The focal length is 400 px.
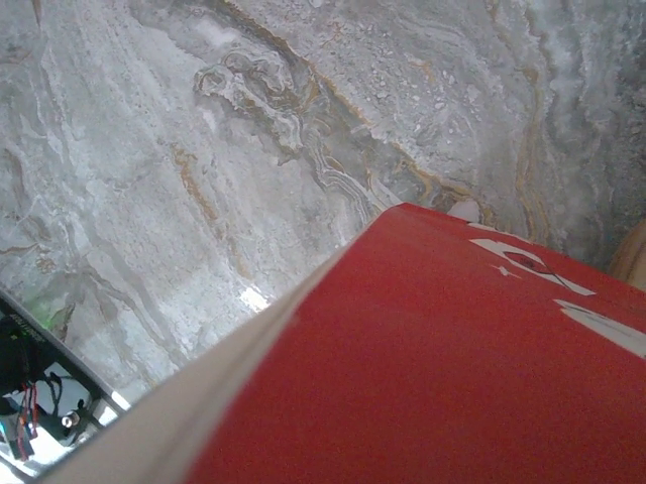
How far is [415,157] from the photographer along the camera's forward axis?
0.26m

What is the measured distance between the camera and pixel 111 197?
337mm

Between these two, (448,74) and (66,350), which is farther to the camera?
(66,350)

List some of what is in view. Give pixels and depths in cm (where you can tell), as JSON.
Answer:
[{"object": "grey marble tabletop", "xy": [202, 151], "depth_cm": 30.8}, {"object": "red paper bag", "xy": [434, 373]}]

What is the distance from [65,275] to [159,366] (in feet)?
0.41

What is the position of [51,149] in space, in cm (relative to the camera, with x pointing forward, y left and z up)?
(35.3, 24.6, 8.4)

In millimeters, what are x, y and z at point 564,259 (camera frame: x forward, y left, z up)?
(220, -135, -10)

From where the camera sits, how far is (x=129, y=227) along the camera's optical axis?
1.096 ft

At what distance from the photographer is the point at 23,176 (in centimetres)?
36.5

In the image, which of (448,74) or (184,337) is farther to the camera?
(184,337)

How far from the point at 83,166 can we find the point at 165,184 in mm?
88

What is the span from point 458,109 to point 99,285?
0.33 metres

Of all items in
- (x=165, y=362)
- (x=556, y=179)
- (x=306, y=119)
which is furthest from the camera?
(x=165, y=362)

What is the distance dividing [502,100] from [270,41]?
0.543ft

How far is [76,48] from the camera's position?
13.22 inches

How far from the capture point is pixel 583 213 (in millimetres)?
234

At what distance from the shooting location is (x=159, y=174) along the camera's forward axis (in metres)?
0.32

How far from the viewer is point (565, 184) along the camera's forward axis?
236mm
